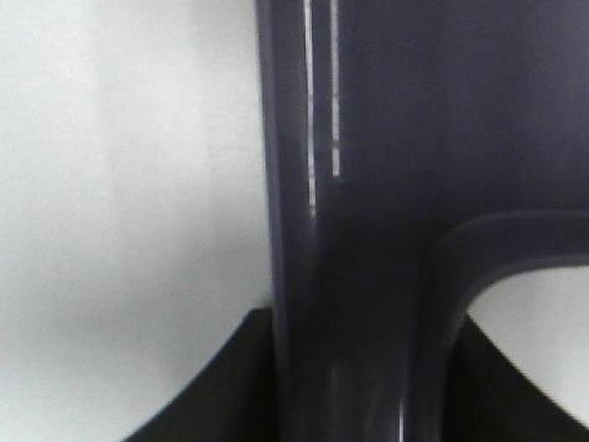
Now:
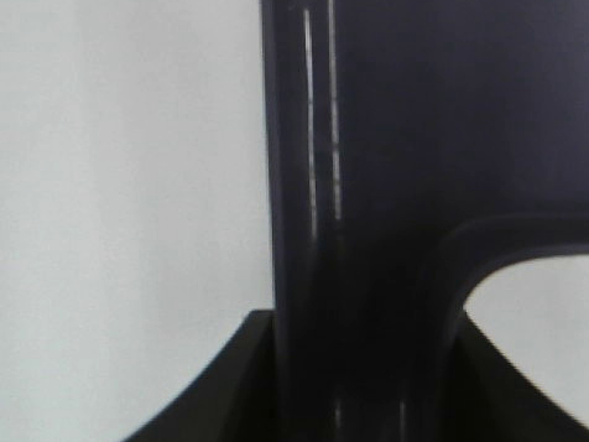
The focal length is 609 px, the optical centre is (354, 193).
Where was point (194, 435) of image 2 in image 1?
on the gripper
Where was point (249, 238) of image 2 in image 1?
[129, 167]
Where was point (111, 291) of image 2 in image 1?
out of view
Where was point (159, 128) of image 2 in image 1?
out of view
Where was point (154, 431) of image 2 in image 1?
on the gripper
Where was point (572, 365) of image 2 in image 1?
out of view
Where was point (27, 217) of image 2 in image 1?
out of view
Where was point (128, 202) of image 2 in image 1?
out of view
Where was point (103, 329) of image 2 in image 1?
out of view
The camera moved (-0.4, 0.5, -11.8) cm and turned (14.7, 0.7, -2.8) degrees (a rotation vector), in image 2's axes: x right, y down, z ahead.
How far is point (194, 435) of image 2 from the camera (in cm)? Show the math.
In image 1: it moves with the camera, so can't triangulate
Depth ≈ 7.6 cm
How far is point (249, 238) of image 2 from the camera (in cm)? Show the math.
In image 1: (129, 167)
Lens distortion: small
Corrected for the turn = (129, 167) rotated by (-14.7, -0.7, 2.8) degrees = (114, 314)
Shift in x = 114 - 249 = -135 px
Pixels from centre = 114 - 354 = -240 px
Depth = (focal length × move right - pixels from centre × move ahead) / shift = (609 × (-0.4) - (-240) × (-11.8)) / (-135) = (-243.6 - 2832) / (-135) = -3075.6 / (-135) = 22.8 cm
